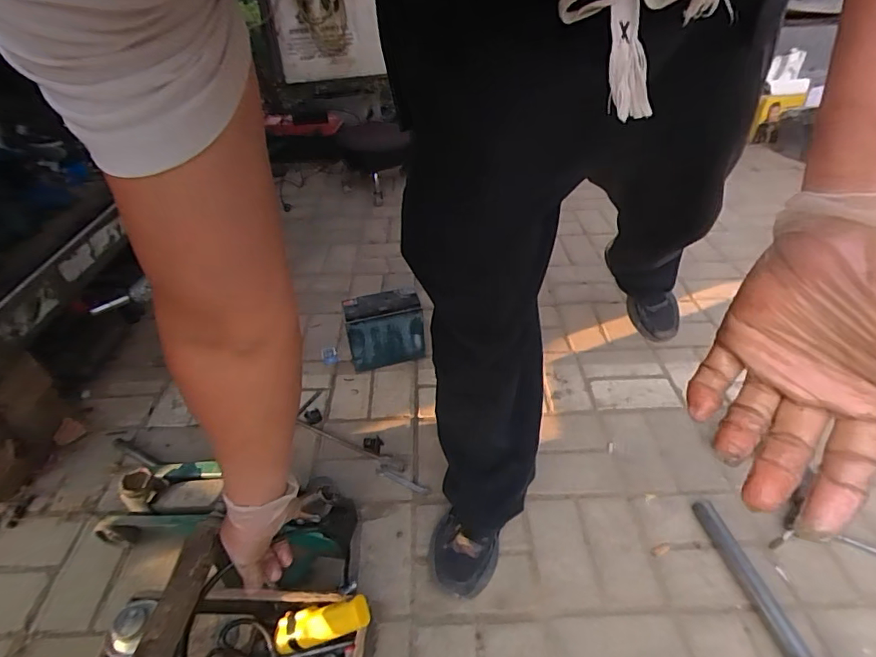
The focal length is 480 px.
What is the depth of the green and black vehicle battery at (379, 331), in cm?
110.3
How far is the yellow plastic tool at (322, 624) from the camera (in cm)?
63.5
